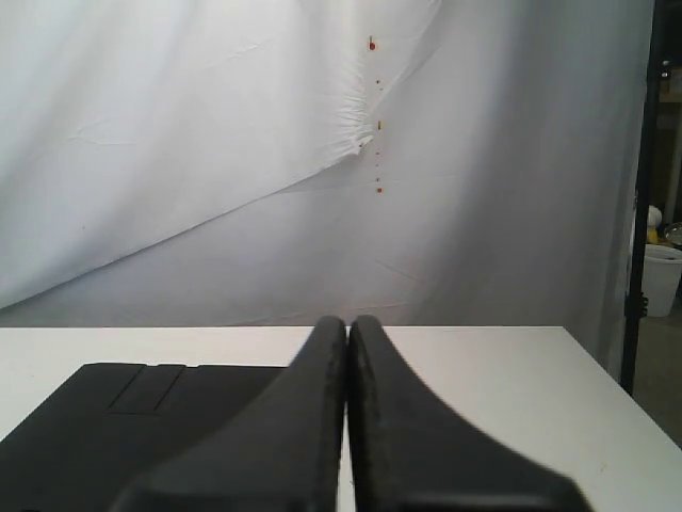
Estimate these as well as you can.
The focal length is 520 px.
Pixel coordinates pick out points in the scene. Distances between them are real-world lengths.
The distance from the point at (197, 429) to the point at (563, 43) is 81.1 centimetres.
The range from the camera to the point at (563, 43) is 87.3 centimetres.
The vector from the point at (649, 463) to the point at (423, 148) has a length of 58.4 centimetres.
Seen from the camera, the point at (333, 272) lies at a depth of 97.8 centimetres.
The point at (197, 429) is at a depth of 41.4 centimetres.
